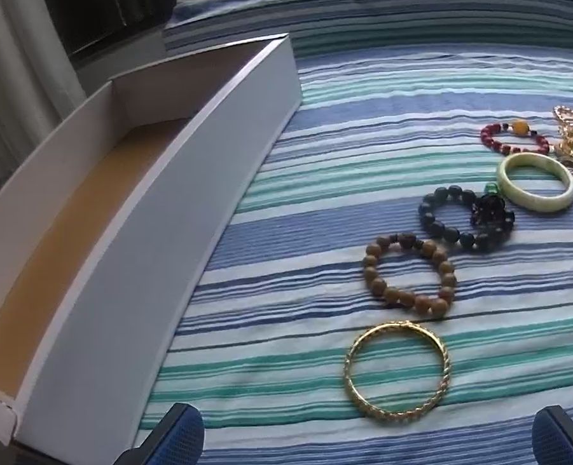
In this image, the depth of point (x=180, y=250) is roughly 12.1 inches.
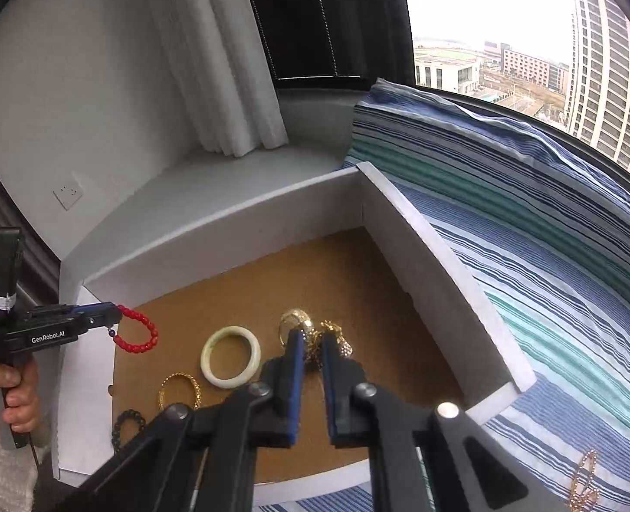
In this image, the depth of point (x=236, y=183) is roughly 23.0 inches.
